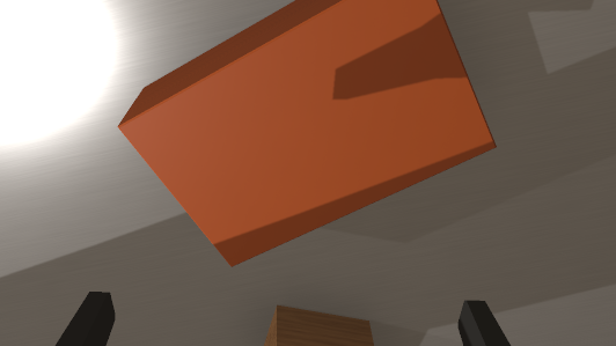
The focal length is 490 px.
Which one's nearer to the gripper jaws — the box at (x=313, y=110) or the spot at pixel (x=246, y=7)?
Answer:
the box at (x=313, y=110)
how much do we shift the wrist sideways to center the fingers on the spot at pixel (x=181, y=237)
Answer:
left 7.0 cm
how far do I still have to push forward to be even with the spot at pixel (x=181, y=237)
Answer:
~14.0 cm
